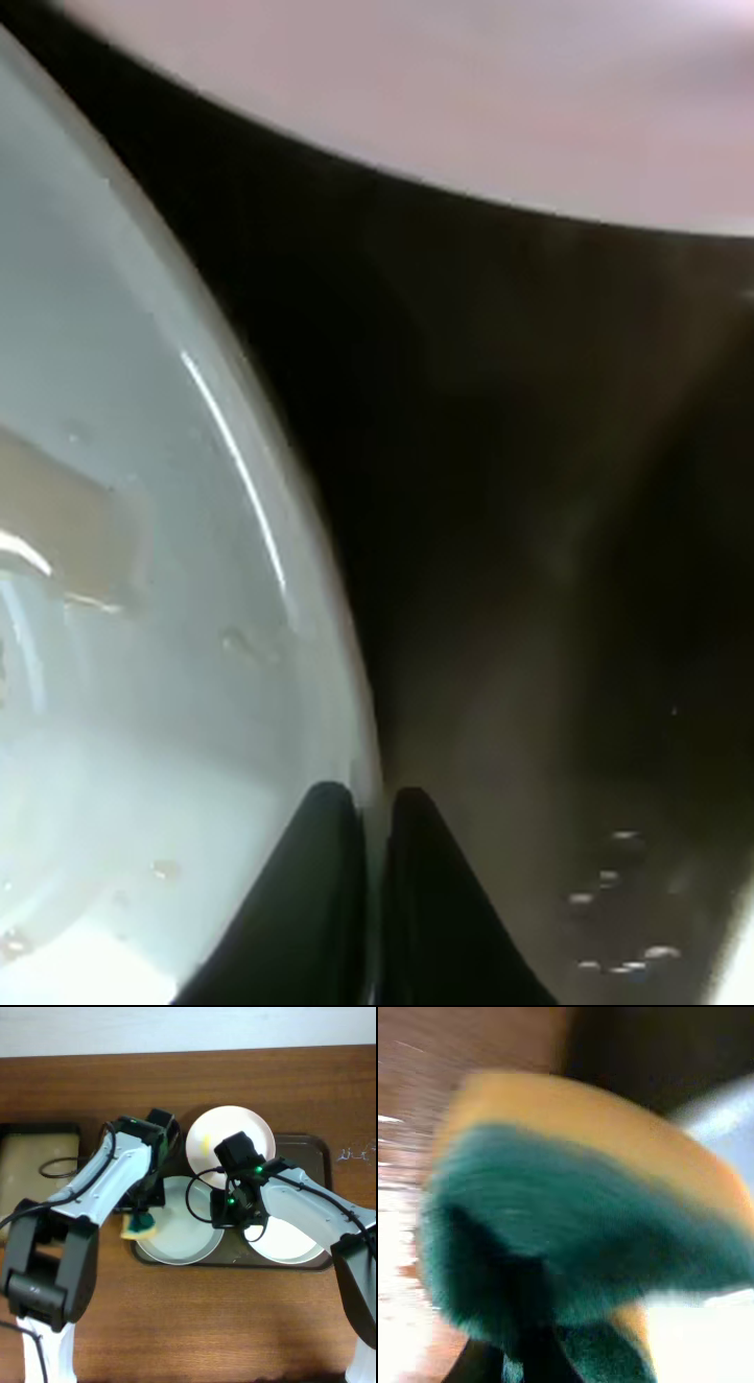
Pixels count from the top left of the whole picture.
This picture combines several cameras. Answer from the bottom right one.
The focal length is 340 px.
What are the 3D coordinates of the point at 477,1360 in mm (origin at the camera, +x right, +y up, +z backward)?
(-16, -31, -61)

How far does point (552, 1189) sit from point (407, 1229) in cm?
7.0

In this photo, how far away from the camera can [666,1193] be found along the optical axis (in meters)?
0.111

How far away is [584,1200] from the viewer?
10.7 centimetres

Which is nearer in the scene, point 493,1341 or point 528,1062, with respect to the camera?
point 493,1341

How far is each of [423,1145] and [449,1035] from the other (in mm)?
39

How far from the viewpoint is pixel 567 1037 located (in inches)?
3.83

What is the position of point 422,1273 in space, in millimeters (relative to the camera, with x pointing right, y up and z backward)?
(-64, -35, -143)

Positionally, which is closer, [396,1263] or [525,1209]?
[525,1209]

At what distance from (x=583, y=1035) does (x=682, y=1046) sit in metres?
0.028

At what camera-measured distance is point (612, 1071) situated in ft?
0.332

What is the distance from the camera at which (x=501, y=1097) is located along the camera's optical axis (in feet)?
0.341

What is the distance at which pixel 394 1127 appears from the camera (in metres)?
0.114

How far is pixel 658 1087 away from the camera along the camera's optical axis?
0.340ft

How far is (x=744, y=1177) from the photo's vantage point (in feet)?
0.385

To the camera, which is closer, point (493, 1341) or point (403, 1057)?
point (493, 1341)
